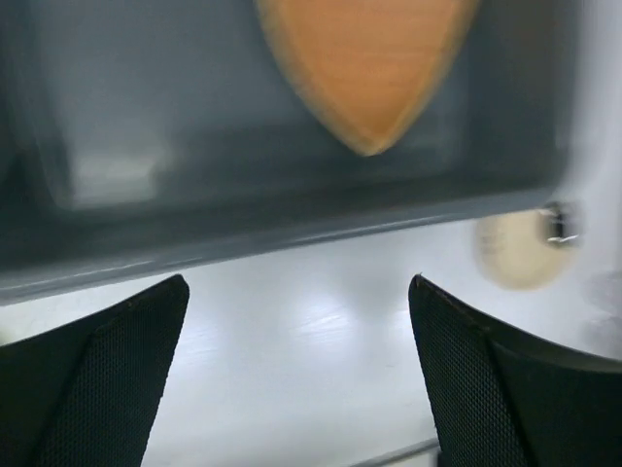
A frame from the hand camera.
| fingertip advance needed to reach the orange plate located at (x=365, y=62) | 31.4 cm |
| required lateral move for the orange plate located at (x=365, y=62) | right |
